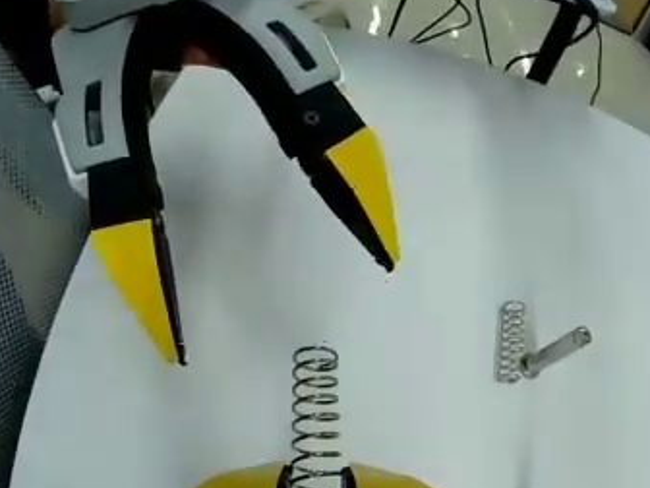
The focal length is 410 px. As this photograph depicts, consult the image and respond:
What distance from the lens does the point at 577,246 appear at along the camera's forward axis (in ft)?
0.960

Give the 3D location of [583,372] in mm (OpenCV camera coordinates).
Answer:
(181, 84, 233)

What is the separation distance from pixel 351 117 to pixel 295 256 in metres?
0.126

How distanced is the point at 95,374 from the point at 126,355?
0.073 feet

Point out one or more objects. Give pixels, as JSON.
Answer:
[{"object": "spring", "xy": [314, 403]}]

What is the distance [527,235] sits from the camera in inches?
11.41

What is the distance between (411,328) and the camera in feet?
0.777

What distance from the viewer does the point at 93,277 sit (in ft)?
0.754

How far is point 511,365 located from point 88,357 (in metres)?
0.256

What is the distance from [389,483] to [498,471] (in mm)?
148

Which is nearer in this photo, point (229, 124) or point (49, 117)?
point (49, 117)

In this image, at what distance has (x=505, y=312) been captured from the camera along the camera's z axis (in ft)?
0.809

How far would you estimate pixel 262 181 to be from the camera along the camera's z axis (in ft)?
0.931

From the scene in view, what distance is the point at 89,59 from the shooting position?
120 mm

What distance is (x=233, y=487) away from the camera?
3.39 inches

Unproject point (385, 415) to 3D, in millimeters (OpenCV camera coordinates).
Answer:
(34, 92, 207)
